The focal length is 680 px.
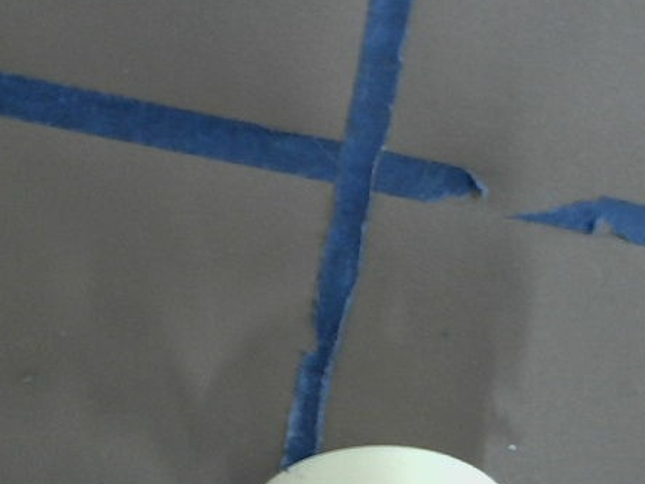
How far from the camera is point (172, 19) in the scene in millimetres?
151

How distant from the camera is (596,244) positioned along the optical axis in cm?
16.4

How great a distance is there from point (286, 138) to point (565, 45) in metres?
0.069

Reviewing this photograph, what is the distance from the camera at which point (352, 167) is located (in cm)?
15.8

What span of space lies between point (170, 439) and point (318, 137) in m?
0.083

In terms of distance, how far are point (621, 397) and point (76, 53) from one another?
156 millimetres

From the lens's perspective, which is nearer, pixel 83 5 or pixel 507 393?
pixel 83 5

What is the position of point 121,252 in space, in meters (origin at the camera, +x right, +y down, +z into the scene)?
(-0.047, 0.002, 0.161)

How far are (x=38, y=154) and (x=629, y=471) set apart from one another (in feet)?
0.547

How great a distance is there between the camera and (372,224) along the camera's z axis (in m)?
0.161

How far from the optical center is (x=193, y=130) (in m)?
0.156

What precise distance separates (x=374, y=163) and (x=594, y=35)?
0.196 feet

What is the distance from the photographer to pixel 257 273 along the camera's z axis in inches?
6.39

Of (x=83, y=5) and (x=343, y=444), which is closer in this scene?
(x=83, y=5)

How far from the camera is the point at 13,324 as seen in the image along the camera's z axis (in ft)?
0.535

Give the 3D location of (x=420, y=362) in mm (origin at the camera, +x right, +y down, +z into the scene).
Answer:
(24, 30, 168)

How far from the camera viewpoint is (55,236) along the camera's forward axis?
15.9cm

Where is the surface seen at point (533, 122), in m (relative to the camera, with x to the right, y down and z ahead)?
(0.050, -0.028, 0.158)

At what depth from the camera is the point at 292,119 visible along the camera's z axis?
156mm

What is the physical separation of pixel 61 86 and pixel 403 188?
3.21 inches
